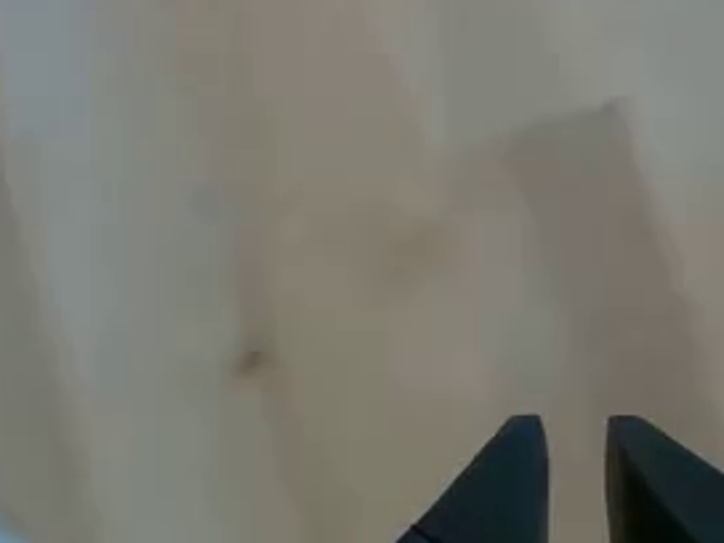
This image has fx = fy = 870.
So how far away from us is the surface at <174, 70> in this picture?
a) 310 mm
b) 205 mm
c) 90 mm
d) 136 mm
b)
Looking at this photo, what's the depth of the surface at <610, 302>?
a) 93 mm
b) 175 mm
b)
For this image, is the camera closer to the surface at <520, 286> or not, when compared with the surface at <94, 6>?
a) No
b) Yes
b)
